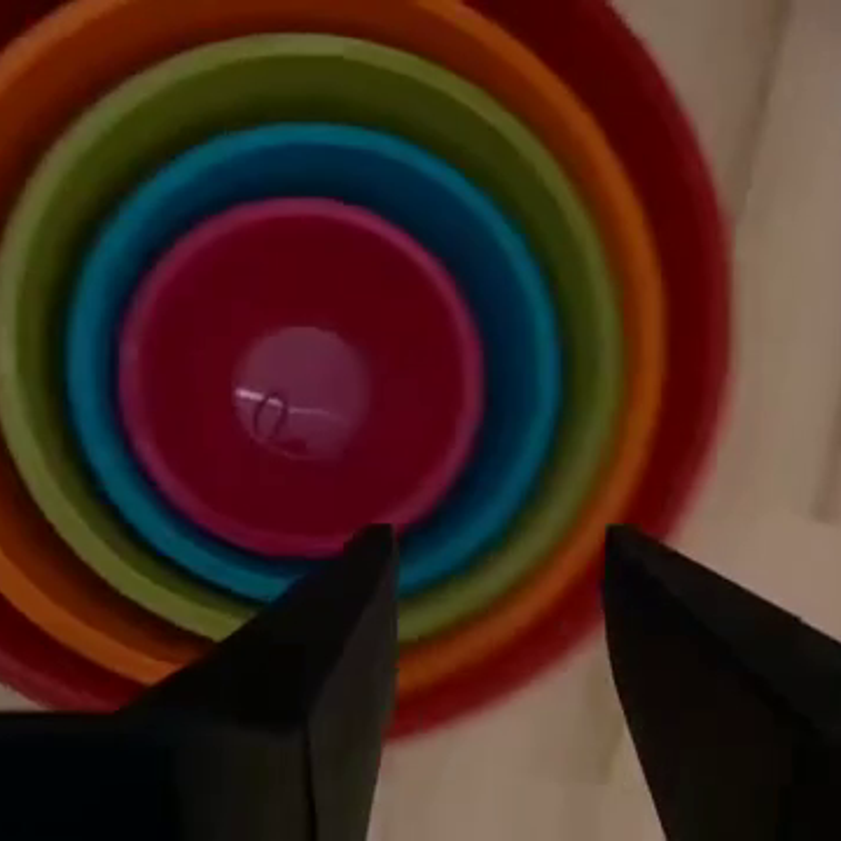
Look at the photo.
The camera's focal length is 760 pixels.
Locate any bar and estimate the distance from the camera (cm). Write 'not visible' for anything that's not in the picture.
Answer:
not visible
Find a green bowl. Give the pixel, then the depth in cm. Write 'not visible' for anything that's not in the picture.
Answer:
column 22, row 351, 21.1 centimeters
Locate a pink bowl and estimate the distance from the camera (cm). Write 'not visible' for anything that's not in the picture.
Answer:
column 302, row 328, 26.8 centimeters
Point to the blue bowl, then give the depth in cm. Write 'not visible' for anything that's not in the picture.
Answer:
column 92, row 351, 22.4 centimeters
